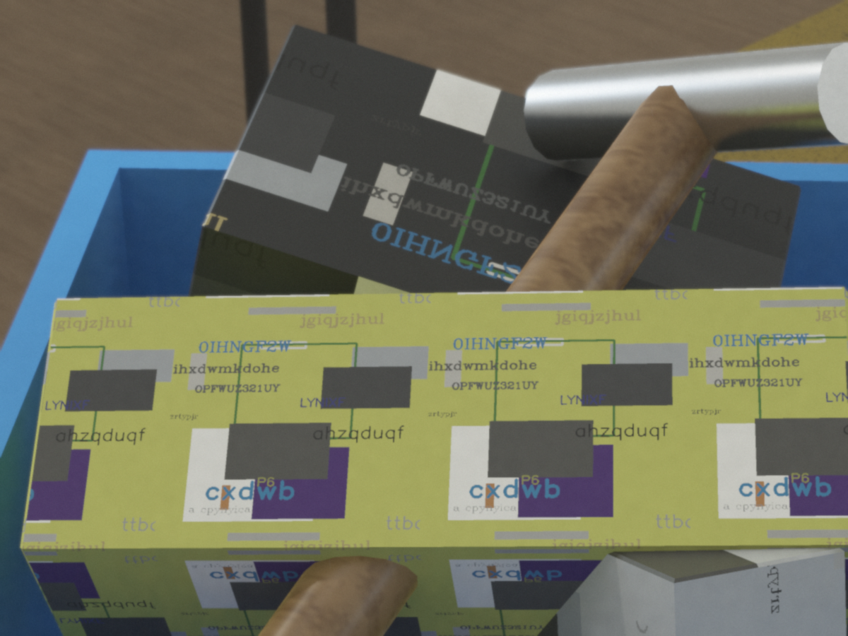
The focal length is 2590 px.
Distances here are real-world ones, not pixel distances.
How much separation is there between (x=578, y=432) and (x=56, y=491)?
13.0 centimetres

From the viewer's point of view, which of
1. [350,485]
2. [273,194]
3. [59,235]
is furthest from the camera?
[59,235]

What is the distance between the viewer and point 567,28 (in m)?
3.155

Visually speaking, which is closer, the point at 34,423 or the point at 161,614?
the point at 161,614

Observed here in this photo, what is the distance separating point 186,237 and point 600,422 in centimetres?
26.0

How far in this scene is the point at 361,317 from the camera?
2.172 ft

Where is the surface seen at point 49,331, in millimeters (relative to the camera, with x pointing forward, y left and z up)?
(759, 110, -4)

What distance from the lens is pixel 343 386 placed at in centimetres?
65.1

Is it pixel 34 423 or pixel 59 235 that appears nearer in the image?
pixel 34 423

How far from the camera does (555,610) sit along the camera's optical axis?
651 millimetres

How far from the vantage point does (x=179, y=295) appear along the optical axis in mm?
874

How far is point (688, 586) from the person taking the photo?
59.8 cm

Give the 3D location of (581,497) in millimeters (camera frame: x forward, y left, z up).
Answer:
(628, -38, -43)

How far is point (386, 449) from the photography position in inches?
25.22

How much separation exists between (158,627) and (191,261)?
0.221 m

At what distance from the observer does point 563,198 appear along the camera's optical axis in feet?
2.471

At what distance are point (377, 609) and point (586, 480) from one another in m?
0.060

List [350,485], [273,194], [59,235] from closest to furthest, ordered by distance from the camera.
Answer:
[350,485] < [273,194] < [59,235]

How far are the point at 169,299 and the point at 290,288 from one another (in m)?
0.062

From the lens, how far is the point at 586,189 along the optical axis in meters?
0.695

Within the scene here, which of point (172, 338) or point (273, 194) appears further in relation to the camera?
point (273, 194)

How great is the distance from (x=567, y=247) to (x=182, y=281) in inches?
8.86

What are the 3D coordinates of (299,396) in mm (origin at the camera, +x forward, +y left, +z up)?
(651, 31, -20)
